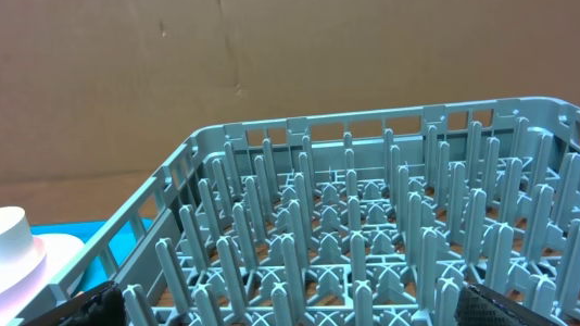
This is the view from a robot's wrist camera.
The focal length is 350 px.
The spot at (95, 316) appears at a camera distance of 8 cm.
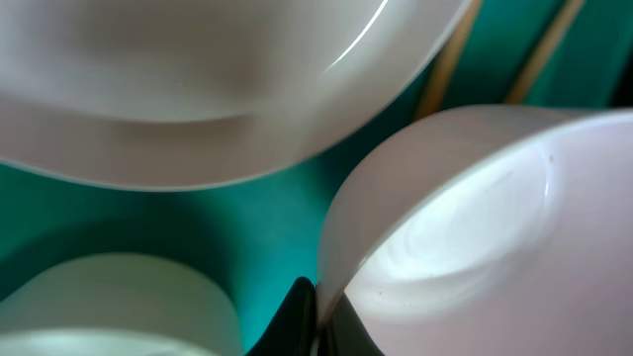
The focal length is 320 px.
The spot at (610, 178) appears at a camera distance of 10 cm.
